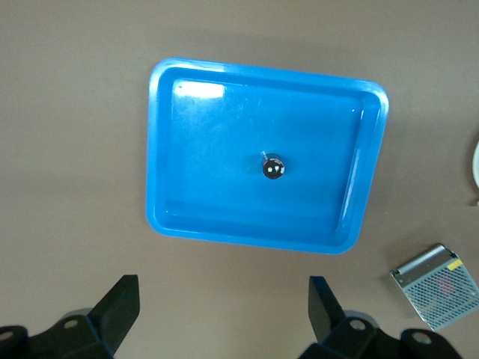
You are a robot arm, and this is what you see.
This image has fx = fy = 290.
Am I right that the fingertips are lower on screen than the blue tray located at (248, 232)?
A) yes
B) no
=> A)
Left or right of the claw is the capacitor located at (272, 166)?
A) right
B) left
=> A)
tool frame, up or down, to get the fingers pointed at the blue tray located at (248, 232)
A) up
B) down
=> B)
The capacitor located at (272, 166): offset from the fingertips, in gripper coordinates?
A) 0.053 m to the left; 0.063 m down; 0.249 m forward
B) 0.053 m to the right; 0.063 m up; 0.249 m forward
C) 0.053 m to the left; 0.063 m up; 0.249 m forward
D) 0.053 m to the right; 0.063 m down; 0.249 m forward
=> B)
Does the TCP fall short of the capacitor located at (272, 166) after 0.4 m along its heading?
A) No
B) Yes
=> A)
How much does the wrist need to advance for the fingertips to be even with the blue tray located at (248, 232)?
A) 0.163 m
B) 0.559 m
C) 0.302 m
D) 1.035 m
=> C)
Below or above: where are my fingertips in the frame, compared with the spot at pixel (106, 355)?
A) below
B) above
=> B)
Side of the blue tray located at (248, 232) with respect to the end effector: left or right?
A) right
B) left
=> A)
